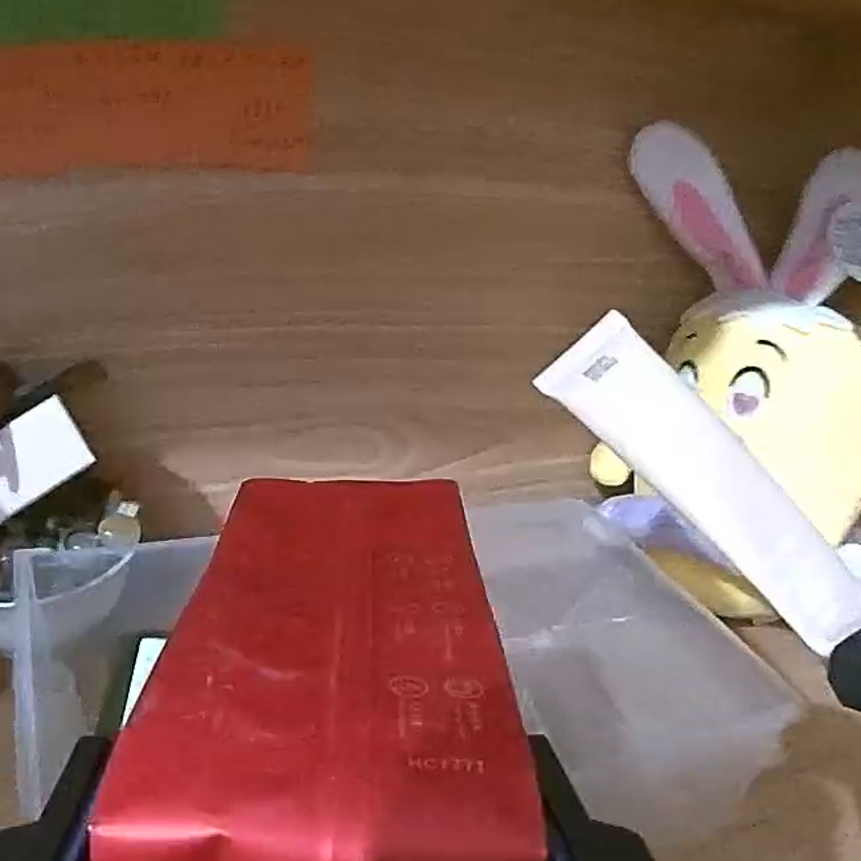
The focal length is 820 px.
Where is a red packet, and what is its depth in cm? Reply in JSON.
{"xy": [319, 807], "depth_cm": 9.3}
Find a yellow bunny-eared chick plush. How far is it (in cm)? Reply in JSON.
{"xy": [790, 377], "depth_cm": 35.1}
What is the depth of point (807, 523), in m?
0.18
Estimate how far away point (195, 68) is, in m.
0.33
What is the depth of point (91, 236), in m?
0.35
